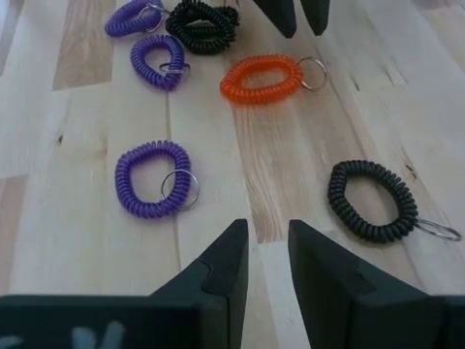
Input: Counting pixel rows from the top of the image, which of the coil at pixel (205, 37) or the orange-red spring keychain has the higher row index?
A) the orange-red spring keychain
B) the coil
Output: A)
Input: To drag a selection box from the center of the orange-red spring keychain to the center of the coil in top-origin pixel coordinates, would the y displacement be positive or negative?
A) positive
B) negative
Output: B)
